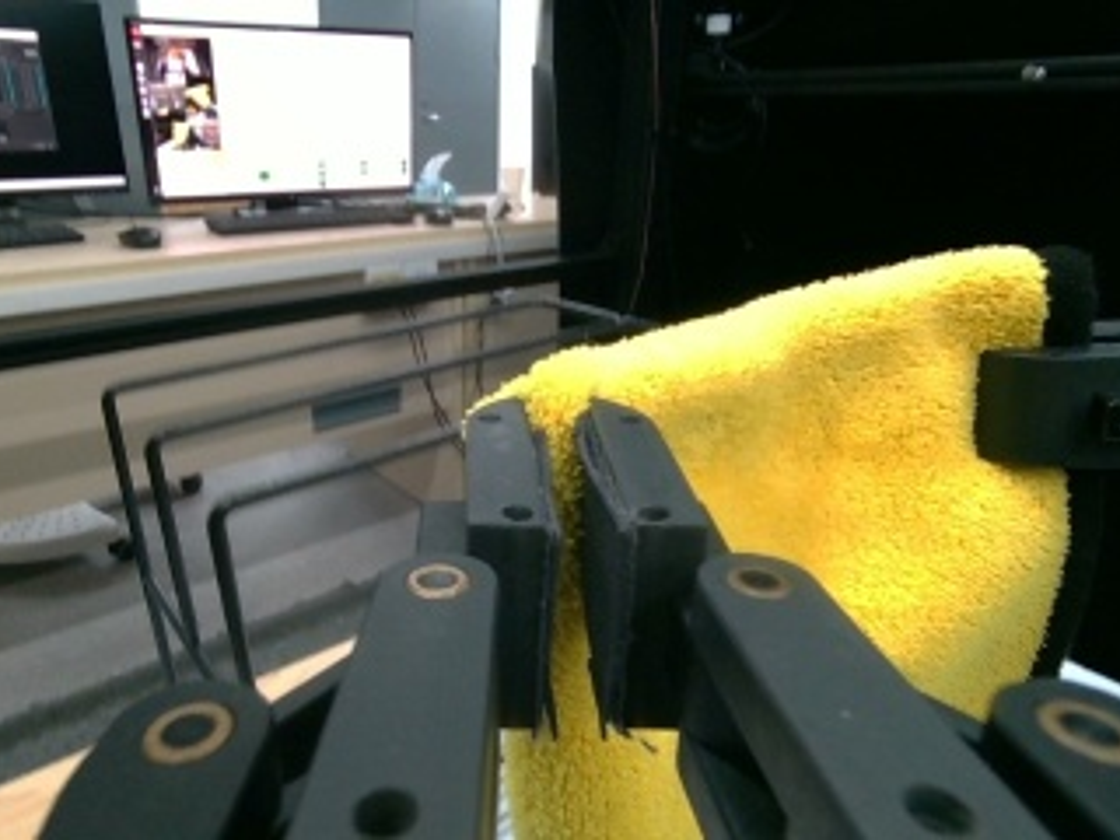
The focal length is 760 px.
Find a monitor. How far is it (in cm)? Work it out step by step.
Position in the image: (271, 103)
Endpoints: (138, 110), (411, 110)
Size in pixels = 411 − 138 = 273 px
Actual size ≈ 58.9 cm
Distance = focal length × actual size / size in pixels = 760 × 58.9 / 273 = 164.0 cm
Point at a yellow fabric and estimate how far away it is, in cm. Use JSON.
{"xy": [803, 393], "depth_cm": 15.8}
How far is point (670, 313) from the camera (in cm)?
156.5
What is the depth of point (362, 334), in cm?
155.5
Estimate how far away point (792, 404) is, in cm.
15.6
